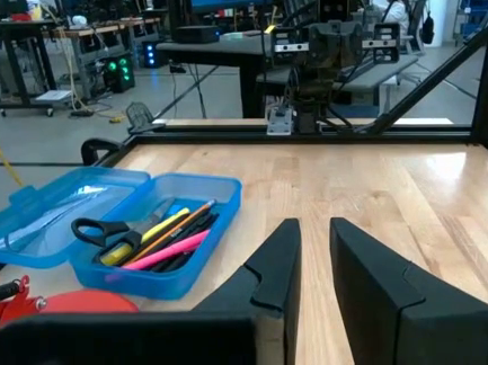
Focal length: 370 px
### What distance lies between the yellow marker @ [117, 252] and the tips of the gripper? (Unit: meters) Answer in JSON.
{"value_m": 0.376}

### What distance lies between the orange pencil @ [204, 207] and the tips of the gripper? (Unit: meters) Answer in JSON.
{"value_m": 0.409}

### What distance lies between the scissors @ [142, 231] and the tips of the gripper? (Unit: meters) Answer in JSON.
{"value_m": 0.418}

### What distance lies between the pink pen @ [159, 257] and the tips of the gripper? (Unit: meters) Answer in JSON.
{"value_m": 0.361}

